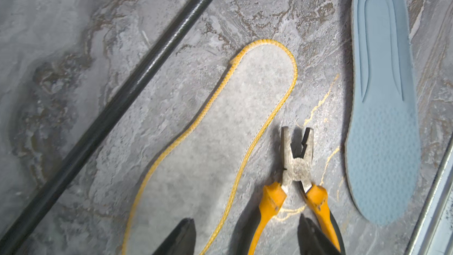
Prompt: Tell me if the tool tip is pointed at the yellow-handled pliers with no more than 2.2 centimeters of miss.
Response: no

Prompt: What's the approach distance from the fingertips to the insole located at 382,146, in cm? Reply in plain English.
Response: Ignoring sideways offset, the insole located at 382,146 is ahead of the fingertips along the tool axis by 10.1 centimeters.

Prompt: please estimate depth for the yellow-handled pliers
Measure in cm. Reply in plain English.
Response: The camera is separated from the yellow-handled pliers by 16.7 centimeters.

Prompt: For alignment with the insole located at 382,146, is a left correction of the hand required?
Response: no

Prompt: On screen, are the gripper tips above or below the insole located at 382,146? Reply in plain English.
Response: The gripper tips appear below the insole located at 382,146 in the image.

